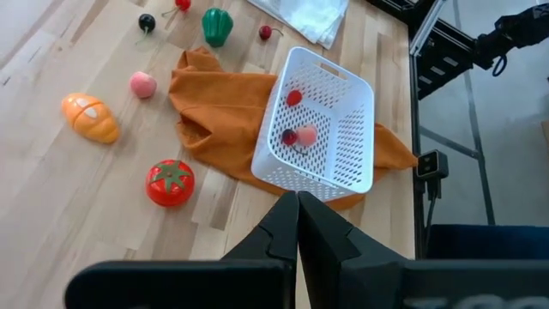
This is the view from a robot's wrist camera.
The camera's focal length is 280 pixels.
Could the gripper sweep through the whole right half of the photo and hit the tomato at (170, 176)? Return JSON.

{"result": "no"}

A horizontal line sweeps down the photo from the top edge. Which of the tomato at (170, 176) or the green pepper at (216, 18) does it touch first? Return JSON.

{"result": "the green pepper"}

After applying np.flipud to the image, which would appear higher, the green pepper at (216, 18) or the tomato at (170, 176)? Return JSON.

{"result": "the tomato"}

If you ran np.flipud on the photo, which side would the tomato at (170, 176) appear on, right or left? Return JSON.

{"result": "left"}

